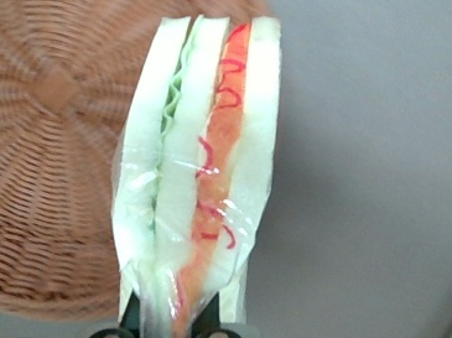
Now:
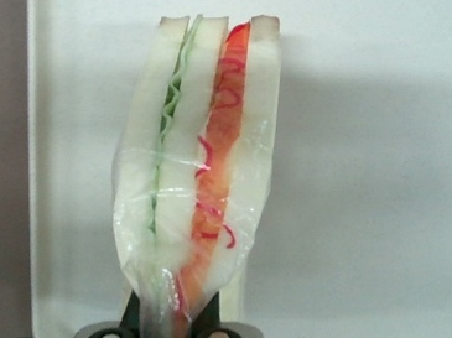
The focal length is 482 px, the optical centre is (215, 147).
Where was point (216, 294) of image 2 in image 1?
on the gripper
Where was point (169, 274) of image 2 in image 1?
moved
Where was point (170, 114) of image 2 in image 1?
moved
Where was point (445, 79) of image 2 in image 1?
out of view
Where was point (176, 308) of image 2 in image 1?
moved
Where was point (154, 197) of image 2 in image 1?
moved
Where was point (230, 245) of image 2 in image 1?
moved
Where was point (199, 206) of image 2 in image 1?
moved
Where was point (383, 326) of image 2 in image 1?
out of view
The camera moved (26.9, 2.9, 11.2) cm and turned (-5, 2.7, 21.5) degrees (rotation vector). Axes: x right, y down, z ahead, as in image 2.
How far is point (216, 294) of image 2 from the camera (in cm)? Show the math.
Match in image 1: it moves with the camera, so can't triangulate
Depth by eye ≈ 14.1 cm
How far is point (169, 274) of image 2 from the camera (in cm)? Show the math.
Match in image 1: it moved, so can't triangulate
Depth by eye ≈ 13.4 cm
